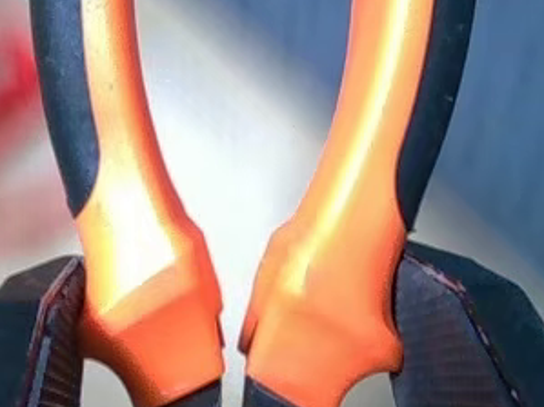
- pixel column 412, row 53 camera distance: 9.1 centimeters
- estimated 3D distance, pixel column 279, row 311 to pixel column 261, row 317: 0.3 centimeters
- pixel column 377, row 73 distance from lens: 9.1 centimeters
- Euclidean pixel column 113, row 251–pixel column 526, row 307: 4.7 centimeters
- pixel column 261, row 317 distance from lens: 9.0 centimeters
